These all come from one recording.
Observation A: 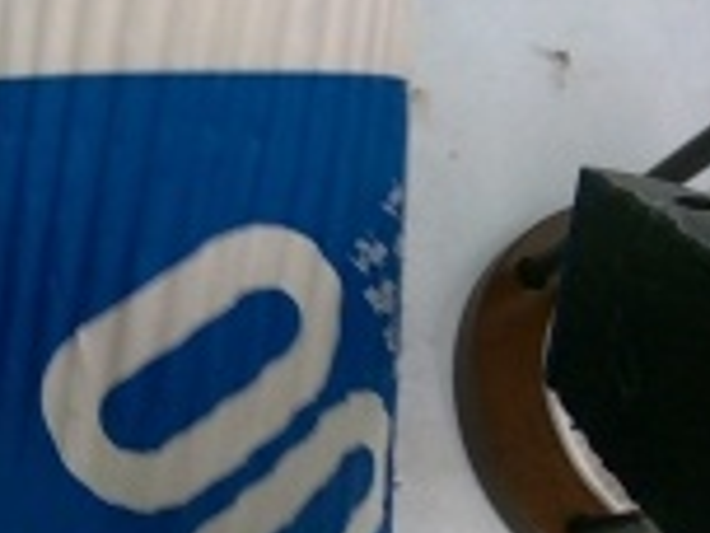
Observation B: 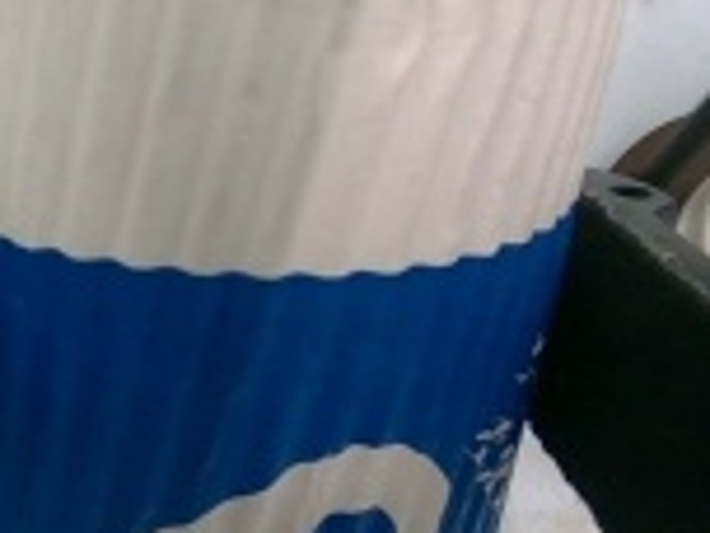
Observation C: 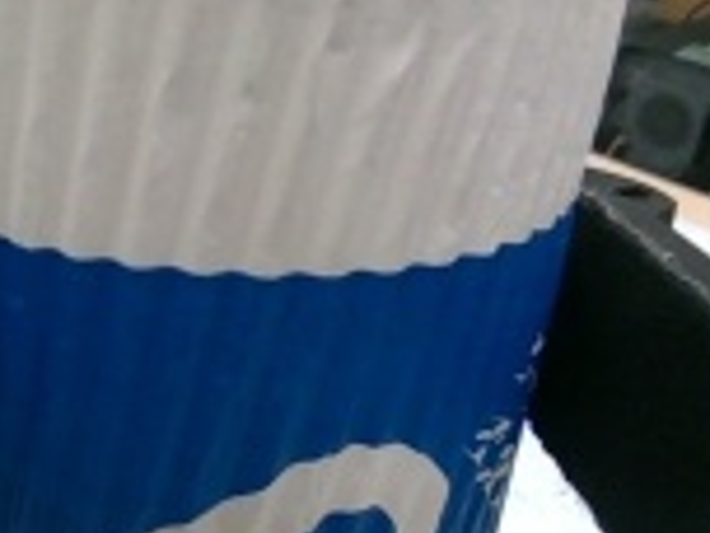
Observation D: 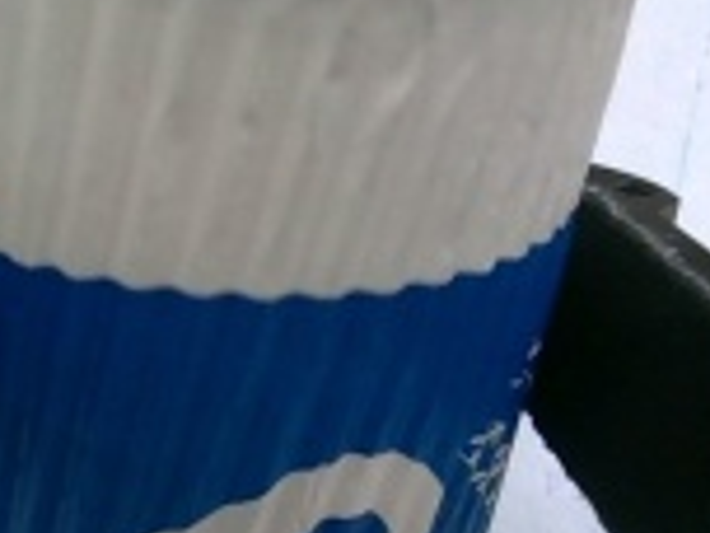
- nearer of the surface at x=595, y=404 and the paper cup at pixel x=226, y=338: paper cup at pixel x=226, y=338
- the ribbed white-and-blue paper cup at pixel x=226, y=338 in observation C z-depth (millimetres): 71
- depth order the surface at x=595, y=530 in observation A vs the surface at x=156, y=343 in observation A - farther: surface at x=595, y=530 in observation A
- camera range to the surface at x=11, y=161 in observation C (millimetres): 66
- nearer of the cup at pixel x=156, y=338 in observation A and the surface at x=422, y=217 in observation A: cup at pixel x=156, y=338 in observation A
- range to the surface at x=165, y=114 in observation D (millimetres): 61
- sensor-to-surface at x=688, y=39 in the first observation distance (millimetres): 340
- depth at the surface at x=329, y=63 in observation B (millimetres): 64
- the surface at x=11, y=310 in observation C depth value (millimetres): 71
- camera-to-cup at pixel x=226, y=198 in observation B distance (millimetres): 67
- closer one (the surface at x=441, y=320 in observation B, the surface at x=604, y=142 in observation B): surface at x=441, y=320 in observation B
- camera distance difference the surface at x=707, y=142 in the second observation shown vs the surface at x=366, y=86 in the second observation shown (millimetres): 163
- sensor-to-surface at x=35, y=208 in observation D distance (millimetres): 64
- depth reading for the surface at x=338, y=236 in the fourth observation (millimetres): 67
